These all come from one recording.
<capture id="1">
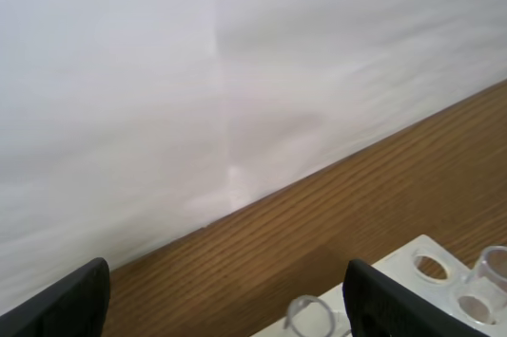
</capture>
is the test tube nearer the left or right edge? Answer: right
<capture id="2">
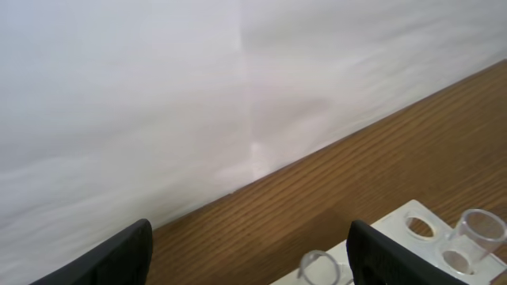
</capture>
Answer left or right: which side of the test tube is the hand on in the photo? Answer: left
